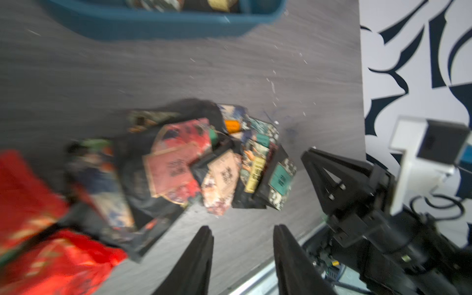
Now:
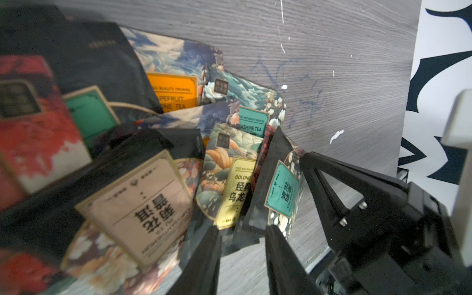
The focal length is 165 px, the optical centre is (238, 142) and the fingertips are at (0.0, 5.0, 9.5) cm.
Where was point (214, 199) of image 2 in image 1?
[247, 174]
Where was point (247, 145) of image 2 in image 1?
[260, 151]
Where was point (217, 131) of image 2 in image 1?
[248, 142]
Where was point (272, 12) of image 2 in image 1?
[268, 88]
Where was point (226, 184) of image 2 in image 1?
[251, 168]
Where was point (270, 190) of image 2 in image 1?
[272, 177]
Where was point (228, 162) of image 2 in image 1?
[252, 157]
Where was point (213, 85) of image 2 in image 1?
[244, 123]
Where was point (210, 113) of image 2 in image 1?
[245, 135]
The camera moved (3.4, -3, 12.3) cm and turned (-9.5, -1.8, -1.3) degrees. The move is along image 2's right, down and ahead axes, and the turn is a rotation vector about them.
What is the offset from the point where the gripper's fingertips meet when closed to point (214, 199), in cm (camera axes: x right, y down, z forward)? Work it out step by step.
In image 1: (247, 174)
Lens distortion: small
Without the rotation = (247, 174) rotated by (9.5, 1.8, 1.3) degrees = (252, 147)
Shift in y = 147 - 199 = -52 px
Pixels from centre = 147 - 142 = 5 px
Depth = (focal length × move down - pixels from centre × move ahead) / shift = (165 × (-3) - 5 × 12.3) / (-52) = (-495 - 61.5) / (-52) = -556.5 / (-52) = 10.7 cm
Right of the camera ≈ -1.5 cm
Down from the camera ≈ 3.4 cm
From the fingertips = (right, down, depth) - fingertips = (-1.5, 3.4, 10.7) - (0.0, 5.0, 9.5) = (-1.5, -1.6, 1.2) cm
Between the fingers? no
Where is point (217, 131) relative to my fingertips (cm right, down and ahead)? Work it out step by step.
In image 1: (248, 142)
Lens distortion: small
Without the rotation = (248, 142) rotated by (9.5, 1.8, 1.3) degrees = (254, 115)
Shift in x = 254 - 217 = 37 px
Pixels from centre = 254 - 238 = 16 px
Depth = (focal length × move right - pixels from centre × move ahead) / shift = (165 × 3.4 - 16 × 12.3) / 37 = (561 - 196.8) / 37 = 364.2 / 37 = 9.8 cm
Right of the camera = (x - centre x) × depth / focal length = (217 - 238) × 9.8 / 165 = -1.2 cm
Down from the camera = (y - centre y) × depth / focal length = (131 - 142) × 9.8 / 165 = -0.7 cm
From the fingertips = (right, down, depth) - fingertips = (-1.2, -0.7, 9.8) - (0.0, 5.0, 9.5) = (-1.2, -5.7, 0.3) cm
Between the fingers? no
